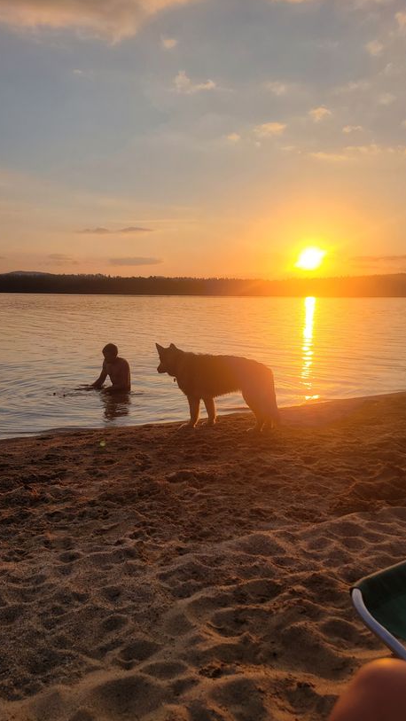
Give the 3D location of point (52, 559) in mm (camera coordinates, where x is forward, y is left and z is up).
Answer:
(4440, 1224, -1619)

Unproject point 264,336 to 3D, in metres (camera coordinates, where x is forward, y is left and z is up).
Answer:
(30.31, -3.44, 1.33)

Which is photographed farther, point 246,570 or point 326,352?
point 326,352

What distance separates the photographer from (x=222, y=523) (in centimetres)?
517

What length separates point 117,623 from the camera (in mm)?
3555

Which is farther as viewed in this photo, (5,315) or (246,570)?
(5,315)

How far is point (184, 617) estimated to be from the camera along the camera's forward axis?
359cm

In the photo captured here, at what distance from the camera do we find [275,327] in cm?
3698

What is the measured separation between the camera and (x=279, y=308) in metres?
71.4

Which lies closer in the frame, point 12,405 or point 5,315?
point 12,405

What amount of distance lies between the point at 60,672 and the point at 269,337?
2736 cm

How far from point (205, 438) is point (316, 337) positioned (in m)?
22.3

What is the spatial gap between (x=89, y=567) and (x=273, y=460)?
3.64 m

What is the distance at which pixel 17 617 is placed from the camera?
3.62 meters

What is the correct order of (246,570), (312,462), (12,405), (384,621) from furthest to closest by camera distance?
1. (12,405)
2. (312,462)
3. (246,570)
4. (384,621)

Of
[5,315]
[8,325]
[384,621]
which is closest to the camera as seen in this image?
[384,621]

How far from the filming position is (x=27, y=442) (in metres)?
9.10

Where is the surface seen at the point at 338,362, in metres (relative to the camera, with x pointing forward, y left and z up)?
(20.26, -5.05, -0.07)

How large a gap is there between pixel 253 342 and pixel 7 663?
79.7 feet

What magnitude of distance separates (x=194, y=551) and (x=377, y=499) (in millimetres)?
2364

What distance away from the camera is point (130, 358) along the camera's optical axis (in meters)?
20.8

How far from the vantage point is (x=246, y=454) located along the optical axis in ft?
25.5

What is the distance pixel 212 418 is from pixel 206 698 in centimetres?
697
